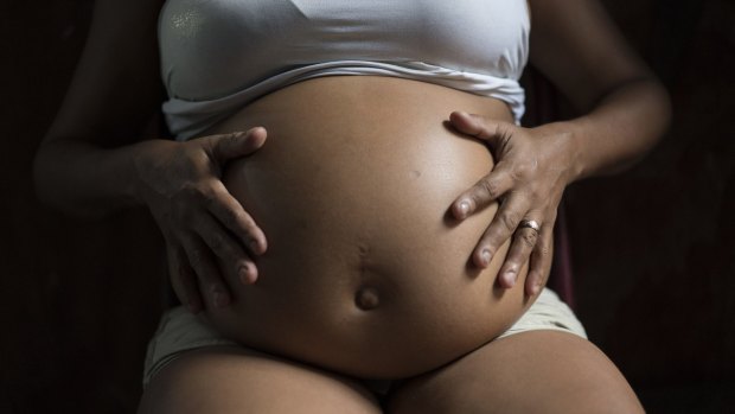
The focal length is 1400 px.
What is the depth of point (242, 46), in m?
1.233
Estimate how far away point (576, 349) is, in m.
1.198
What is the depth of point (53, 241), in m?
1.615
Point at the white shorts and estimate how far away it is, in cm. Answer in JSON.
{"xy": [204, 335], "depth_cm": 122.4}
